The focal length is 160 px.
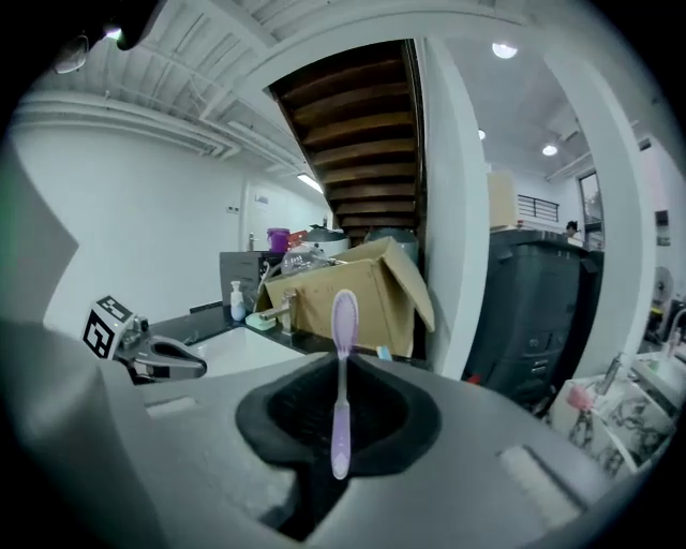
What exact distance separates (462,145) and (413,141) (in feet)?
3.816

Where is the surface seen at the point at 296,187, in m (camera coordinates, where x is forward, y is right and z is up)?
(3.333, -1.089, 1.980)

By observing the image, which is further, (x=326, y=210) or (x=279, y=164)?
(x=326, y=210)

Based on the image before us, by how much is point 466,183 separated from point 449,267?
0.427 meters

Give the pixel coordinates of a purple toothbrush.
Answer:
(343, 353)

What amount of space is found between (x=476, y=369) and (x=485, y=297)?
14.49 inches

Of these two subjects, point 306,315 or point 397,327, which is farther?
point 306,315

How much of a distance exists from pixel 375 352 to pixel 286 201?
11.520 ft

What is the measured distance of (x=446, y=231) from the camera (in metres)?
0.881

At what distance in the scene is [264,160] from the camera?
228.7 cm

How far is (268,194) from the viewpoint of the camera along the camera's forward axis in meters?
2.736

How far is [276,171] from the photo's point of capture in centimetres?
255.2

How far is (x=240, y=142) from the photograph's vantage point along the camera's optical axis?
1.588 meters

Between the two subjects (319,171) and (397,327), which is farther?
(319,171)

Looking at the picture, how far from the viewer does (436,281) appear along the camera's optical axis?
3.687ft

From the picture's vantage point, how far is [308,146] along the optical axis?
1.553 metres

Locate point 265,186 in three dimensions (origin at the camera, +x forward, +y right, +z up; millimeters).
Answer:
(2626, -1475, 1649)

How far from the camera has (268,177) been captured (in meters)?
2.639
